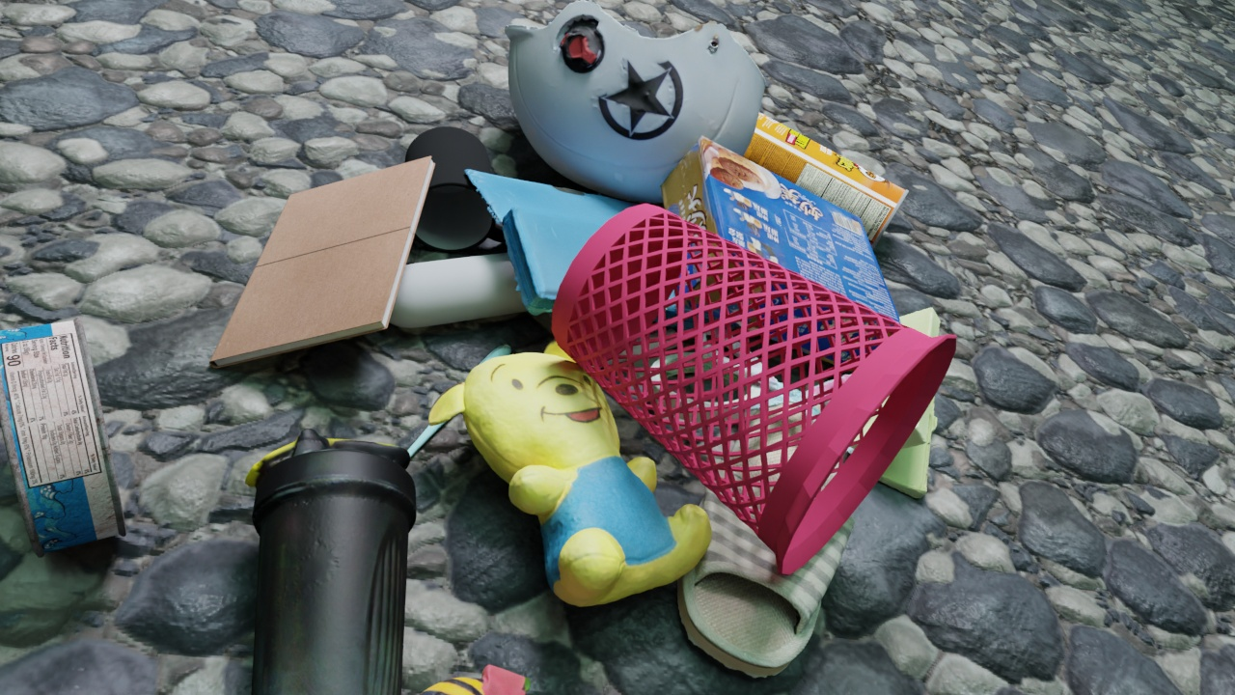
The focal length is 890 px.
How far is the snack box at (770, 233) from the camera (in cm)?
80.3
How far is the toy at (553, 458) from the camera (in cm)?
61.6
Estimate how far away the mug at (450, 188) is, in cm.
81.5
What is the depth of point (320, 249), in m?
0.70
